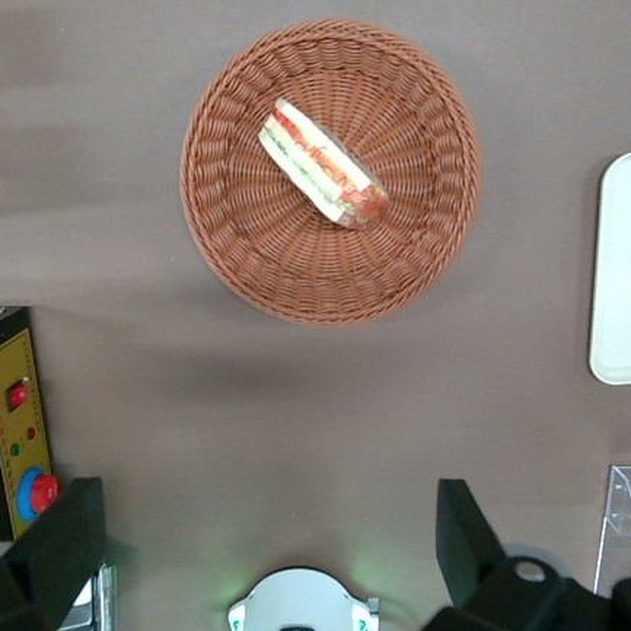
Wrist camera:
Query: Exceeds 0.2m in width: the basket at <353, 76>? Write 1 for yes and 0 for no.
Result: 1
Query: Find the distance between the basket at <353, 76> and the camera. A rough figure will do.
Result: I'd say 0.56m.
